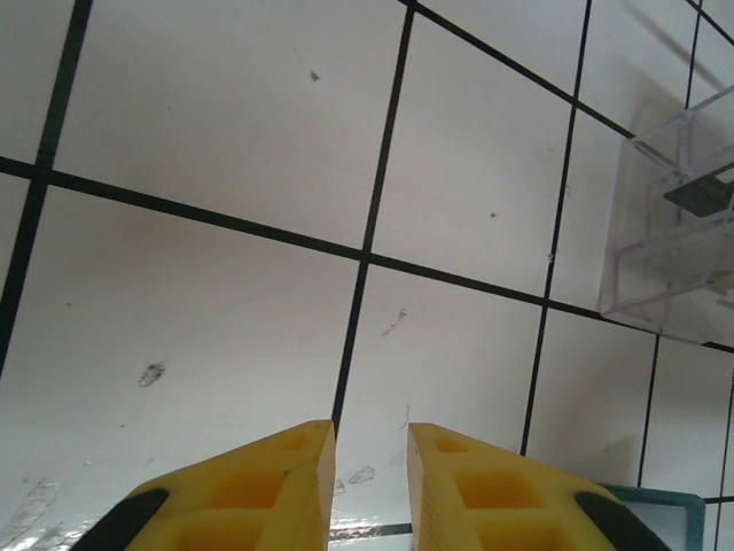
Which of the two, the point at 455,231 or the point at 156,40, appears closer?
the point at 156,40

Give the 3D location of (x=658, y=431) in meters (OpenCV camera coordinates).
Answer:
(0.173, 0.090, 0.264)

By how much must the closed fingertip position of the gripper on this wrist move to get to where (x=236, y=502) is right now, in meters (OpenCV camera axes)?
(-0.021, 0.001, -0.024)

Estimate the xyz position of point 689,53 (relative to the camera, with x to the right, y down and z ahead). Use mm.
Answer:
(198, -137, 273)

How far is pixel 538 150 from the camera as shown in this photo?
210 mm

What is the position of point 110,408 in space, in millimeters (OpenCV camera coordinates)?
(-72, 37, 127)

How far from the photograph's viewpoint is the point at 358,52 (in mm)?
163

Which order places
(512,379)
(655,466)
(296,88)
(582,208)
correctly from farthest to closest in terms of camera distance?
1. (655,466)
2. (582,208)
3. (512,379)
4. (296,88)

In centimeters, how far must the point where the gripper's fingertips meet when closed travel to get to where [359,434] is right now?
7.6

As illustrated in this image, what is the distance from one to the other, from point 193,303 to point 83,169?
4.7cm

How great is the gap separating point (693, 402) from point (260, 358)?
11.05 inches

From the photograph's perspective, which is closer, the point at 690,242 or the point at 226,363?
the point at 226,363

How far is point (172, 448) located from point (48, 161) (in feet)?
0.286

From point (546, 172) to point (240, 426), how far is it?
173 millimetres

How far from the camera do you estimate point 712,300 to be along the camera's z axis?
271mm

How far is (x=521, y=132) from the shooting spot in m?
0.204

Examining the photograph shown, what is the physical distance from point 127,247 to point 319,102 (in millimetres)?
78

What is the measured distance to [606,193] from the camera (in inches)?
9.26

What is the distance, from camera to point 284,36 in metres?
0.150

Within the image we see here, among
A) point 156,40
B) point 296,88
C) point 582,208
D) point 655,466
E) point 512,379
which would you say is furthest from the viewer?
point 655,466

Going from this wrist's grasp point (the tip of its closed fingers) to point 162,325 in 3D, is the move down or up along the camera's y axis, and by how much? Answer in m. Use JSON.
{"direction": "up", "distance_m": 0.020}

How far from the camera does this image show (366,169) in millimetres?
166

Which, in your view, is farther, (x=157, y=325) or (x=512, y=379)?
(x=512, y=379)

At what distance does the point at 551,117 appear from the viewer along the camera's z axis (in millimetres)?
214

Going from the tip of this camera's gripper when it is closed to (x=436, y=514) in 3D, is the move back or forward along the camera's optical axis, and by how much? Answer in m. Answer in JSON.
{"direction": "back", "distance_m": 0.035}

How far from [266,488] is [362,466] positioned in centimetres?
10.6

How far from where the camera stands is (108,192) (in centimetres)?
12.5
